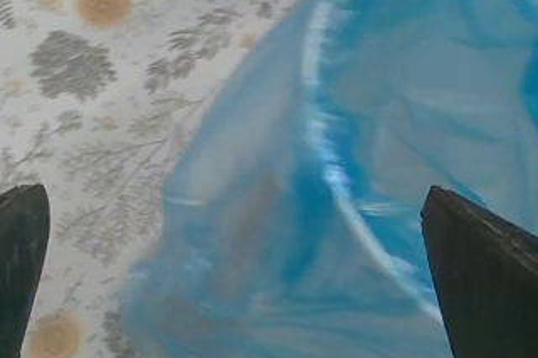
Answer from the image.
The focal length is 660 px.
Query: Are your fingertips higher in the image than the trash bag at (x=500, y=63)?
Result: no
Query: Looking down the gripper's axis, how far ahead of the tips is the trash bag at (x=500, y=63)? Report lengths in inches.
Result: 5.2
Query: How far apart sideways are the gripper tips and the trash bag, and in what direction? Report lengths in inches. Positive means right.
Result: 4.7
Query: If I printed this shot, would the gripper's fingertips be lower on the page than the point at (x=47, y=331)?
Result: no
